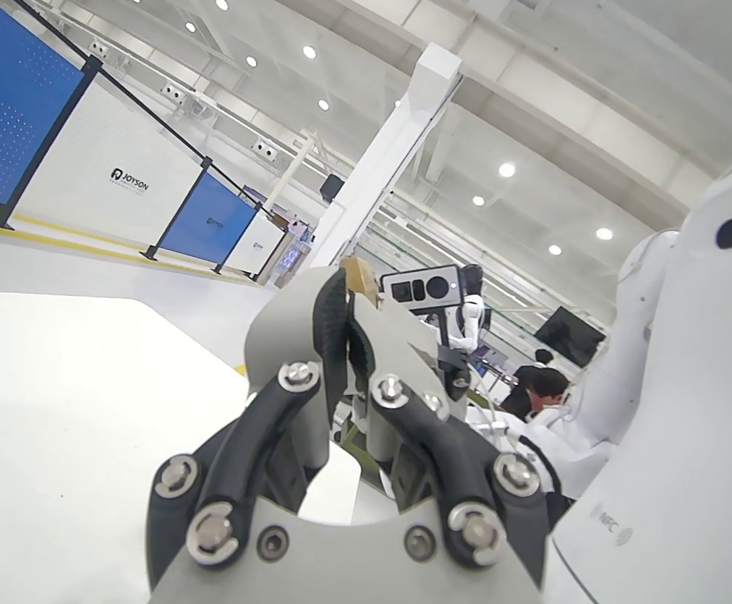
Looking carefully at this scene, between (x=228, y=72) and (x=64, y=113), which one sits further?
(x=228, y=72)

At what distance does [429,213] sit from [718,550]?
895.7cm

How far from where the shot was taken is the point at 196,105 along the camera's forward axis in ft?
24.985

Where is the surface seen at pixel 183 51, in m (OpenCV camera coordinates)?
(-4.256, -5.842, 7.624)

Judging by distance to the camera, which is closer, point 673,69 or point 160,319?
point 160,319

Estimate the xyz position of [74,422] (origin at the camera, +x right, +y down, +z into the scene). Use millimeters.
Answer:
(-311, 128, 347)

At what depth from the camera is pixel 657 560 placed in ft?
0.592

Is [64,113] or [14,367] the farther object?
[64,113]

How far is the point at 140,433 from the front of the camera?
0.397 meters

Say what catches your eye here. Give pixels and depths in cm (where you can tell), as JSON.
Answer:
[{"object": "table", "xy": [27, 384], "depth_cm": 34.6}, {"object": "brass lock", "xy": [356, 275]}]

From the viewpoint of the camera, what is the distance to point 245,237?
463.6 centimetres

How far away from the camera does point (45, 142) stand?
1.857 meters

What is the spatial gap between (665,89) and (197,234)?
8.380m

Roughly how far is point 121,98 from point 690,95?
28.801 ft

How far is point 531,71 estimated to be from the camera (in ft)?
20.636

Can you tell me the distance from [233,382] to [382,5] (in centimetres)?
798.0

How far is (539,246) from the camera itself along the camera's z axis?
9.010 meters

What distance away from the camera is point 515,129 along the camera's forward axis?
23.558ft
